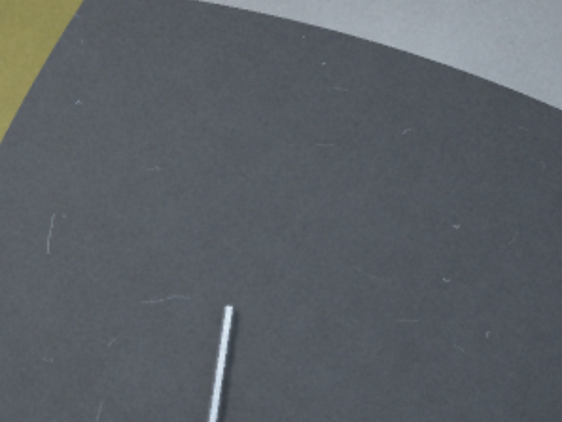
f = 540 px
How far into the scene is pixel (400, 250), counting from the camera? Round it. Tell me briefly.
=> I'd estimate 19 centimeters.
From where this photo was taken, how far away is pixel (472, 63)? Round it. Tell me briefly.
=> About 24 centimeters from the camera.
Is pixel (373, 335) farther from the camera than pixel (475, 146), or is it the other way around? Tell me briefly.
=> Pixel (475, 146), by depth.
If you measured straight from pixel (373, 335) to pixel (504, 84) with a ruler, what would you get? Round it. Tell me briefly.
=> Straight line: 14 centimeters.
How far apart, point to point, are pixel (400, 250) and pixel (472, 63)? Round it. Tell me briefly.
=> My estimate is 11 centimeters.
